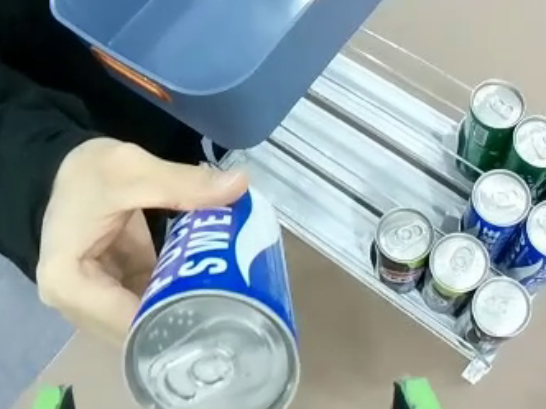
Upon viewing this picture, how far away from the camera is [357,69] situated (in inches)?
27.88

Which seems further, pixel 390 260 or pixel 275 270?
pixel 390 260

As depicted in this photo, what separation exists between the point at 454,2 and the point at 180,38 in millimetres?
413

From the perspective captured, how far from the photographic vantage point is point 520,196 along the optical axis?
480mm

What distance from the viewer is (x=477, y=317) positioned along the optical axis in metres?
0.466

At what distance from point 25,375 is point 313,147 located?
130.0 centimetres

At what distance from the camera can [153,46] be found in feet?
1.621

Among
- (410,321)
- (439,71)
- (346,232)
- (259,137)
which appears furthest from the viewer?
(439,71)

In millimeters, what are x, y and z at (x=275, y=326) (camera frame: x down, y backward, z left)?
(33, -160, -1)

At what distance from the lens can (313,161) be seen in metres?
0.674

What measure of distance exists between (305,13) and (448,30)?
0.406m

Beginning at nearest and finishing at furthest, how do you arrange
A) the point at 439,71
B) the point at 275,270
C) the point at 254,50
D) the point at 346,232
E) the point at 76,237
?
1. the point at 275,270
2. the point at 76,237
3. the point at 254,50
4. the point at 346,232
5. the point at 439,71

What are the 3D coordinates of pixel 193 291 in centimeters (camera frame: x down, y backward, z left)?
(2.4, -15.8, 2.2)

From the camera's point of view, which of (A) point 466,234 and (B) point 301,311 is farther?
(B) point 301,311

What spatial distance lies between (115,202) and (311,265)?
40.9 centimetres

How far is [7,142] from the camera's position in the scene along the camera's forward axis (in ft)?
0.969

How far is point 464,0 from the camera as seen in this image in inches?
28.51

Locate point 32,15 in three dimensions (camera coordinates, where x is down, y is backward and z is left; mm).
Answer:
(-173, -487, 217)

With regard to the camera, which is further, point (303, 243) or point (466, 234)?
point (303, 243)

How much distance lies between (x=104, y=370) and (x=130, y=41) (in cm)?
36.3

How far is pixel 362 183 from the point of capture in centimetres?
65.5

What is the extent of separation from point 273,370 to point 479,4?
692 millimetres

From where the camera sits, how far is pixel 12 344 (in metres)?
1.606
